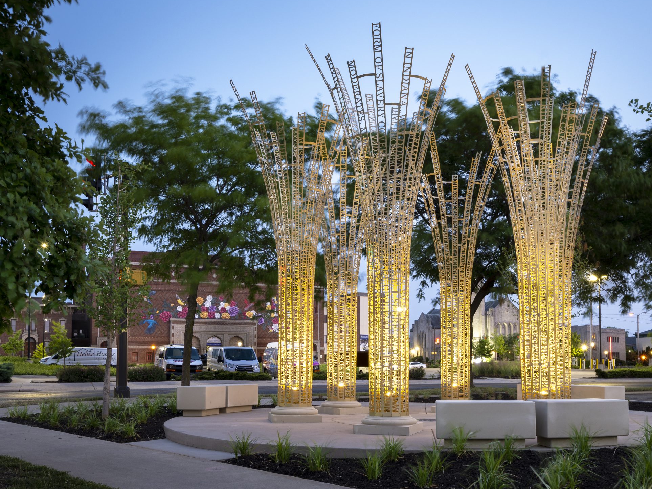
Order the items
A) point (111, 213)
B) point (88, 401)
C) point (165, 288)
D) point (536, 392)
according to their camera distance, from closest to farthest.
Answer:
point (536, 392), point (111, 213), point (88, 401), point (165, 288)

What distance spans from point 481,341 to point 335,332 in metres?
47.6

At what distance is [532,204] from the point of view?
1241cm

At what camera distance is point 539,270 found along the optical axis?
12.2m

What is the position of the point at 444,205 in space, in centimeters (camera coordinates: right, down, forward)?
(252, -83, 1471)

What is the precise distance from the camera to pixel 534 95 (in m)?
22.2

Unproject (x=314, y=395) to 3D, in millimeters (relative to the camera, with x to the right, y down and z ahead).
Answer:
(-378, 4862, 22328)

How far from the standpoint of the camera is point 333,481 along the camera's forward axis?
8.07 meters

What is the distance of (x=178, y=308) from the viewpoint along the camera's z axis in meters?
61.5

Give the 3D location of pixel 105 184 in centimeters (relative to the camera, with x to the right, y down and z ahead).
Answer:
(-553, -150, 1760)

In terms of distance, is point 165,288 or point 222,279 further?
point 165,288

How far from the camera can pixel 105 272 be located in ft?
27.3

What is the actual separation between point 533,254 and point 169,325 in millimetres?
52342

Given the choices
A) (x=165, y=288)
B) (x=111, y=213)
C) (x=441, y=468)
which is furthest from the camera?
(x=165, y=288)

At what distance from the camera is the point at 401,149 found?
1192 cm

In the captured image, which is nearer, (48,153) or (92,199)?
(48,153)

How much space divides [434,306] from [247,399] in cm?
1195

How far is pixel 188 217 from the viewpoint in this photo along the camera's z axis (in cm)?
2338

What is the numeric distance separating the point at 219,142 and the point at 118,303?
348 inches

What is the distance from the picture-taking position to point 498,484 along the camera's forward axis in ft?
23.4

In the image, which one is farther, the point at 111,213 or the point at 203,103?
the point at 203,103

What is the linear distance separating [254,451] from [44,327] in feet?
227

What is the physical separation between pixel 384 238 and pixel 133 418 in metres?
6.69
